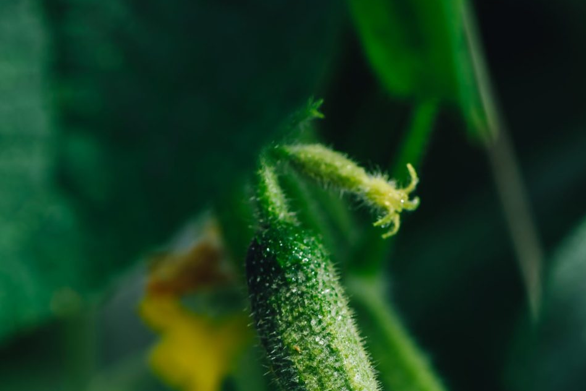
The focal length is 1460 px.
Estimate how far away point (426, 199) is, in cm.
34.8
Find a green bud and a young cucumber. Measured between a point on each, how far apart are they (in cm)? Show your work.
Green bud: pixel (354, 180), depth: about 19.7 cm
Young cucumber: pixel (326, 359), depth: about 19.4 cm
Gap across the image: about 2.4 cm
Depth gap = 19.7 - 19.4 = 0.3 cm
Straight-line distance = sqrt(gap across the image^2 + depth gap^2) = sqrt(2.4^2 + 0.3^2) = 2.4 cm
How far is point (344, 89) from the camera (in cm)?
31.4
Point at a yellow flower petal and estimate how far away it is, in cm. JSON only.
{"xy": [192, 362], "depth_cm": 26.1}
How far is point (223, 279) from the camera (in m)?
0.254
